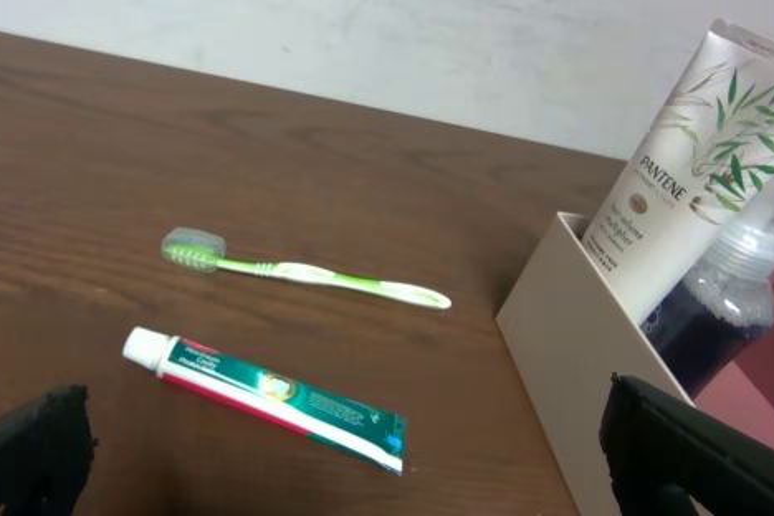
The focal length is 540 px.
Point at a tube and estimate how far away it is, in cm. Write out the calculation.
Location: (756, 95)
Edges: (657, 118), (747, 202)
Size in pixels = √((747 - 657)² + (202 - 118)²) = 123 px
True size ≈ 5.4 cm
Distance from the camera = focal length × true size / size in pixels = 540 × 5.4 / 123 = 23.7 cm
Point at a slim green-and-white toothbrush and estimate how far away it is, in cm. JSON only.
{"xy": [194, 248], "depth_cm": 33.3}
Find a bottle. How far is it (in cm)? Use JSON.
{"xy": [716, 315], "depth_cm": 25.5}
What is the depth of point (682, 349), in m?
0.269
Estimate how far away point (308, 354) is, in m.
0.303
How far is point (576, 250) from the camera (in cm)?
28.6
